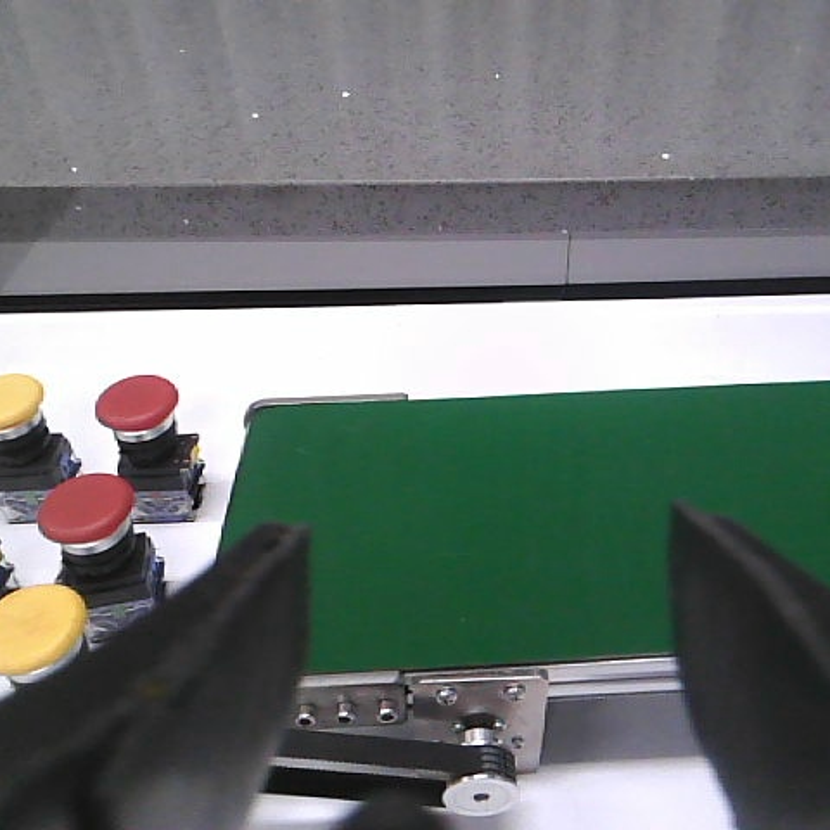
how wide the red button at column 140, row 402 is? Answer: 3.6 cm
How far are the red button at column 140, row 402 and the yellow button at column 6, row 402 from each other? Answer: 6.4 cm
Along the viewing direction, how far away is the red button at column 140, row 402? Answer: 41.0 cm
